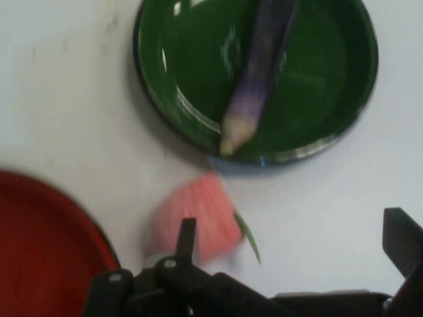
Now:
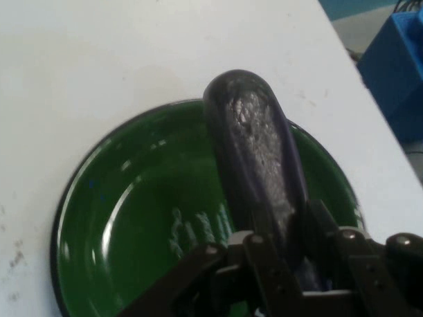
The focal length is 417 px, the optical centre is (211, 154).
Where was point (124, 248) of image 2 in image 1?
[184, 39]
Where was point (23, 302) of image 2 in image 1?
[106, 50]
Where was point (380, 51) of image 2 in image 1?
out of view
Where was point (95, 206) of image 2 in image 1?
[173, 0]
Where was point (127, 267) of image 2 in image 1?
[182, 52]
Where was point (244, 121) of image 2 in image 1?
out of view
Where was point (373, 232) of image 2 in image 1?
[385, 96]
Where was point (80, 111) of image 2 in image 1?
out of view
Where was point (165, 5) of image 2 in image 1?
out of view
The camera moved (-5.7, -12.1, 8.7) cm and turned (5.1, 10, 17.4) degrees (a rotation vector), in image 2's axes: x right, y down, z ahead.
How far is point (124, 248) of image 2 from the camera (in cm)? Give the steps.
Match in image 1: (184, 39)
Lens distortion: small
Corrected for the turn = (184, 39) rotated by (-5.1, -10, -17.4) degrees = (83, 99)
Parallax in y = 99 - 248 = -149 px
Pixels from centre = 99 - 154 = -55 px
Depth = (focal length * move down - pixels from centre * move ahead) / parallax = (417 * (-12.1) - (-55) * 8.7) / (-149) = (-5045.7 - (-478.5)) / (-149) = -4567.2 / (-149) = 30.7 cm
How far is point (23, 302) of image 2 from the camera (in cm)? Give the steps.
Match in image 1: (106, 50)
Lens distortion: small
Corrected for the turn = (106, 50) rotated by (-5.1, -10, -17.4) degrees = (5, 132)
Parallax in y = 132 - 302 = -170 px
Pixels from centre = 132 - 154 = -22 px
Depth = (focal length * move down - pixels from centre * move ahead) / parallax = (417 * (-12.1) - (-22) * 8.7) / (-170) = (-5045.7 - (-191.4)) / (-170) = -4854.3 / (-170) = 28.6 cm
